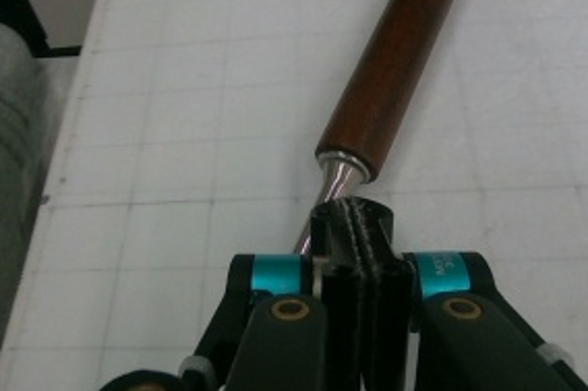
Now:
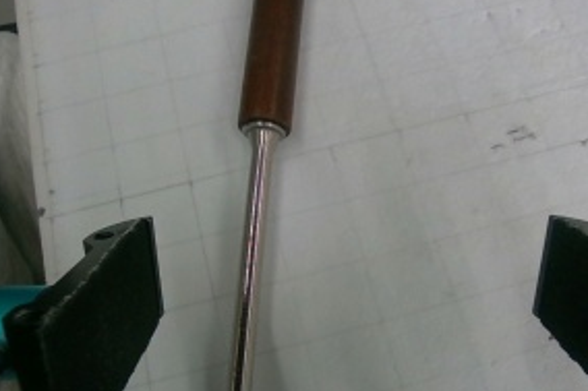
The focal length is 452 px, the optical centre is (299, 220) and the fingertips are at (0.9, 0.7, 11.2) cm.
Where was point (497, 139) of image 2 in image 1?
out of view
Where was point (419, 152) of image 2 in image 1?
[504, 222]
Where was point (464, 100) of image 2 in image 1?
[578, 169]
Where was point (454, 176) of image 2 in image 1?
[548, 263]
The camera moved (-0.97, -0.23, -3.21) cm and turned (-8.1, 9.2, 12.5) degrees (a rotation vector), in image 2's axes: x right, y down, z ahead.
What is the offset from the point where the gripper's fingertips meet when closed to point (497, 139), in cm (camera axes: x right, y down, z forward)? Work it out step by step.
Match in image 1: out of view, so can't triangulate
Depth by eye ≈ 15.1 cm
Right of the camera = (x - centre x) * depth / focal length = (497 - 299) * 15.1 / 452 = 6.6 cm
Down from the camera = (y - centre y) * depth / focal length = (139 - 220) * 15.1 / 452 = -2.7 cm
From the fingertips = (right, down, depth) - fingertips = (6.6, -2.7, 15.1) - (0.9, 0.7, 11.2) = (5.7, -3.4, 3.9) cm
Between the fingers? no
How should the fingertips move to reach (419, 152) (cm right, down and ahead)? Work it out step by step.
Match in image 1: (504, 222)
Lens distortion: small
Without the rotation = (504, 222) rotated by (8.1, -9.2, -12.5) degrees = (414, 125)
Shift in y = 125 - 152 = -27 px
Pixels from centre = 125 - 220 = -95 px
Depth = (focal length * move down - pixels from centre * move ahead) / shift = (452 * (-0.23) - (-95) * (-3.21)) / (-27) = (-103.96 - 304.95) / (-27) = -408.91 / (-27) = 15.1 cm
Right of the camera = (x - centre x) * depth / focal length = (419 - 299) * 15.1 / 452 = 4.0 cm
Down from the camera = (y - centre y) * depth / focal length = (152 - 220) * 15.1 / 452 = -2.3 cm
From the fingertips = (right, down, depth) - fingertips = (4.0, -2.3, 15.1) - (0.9, 0.7, 11.2) = (3.1, -3.0, 3.9) cm
Between the fingers? no
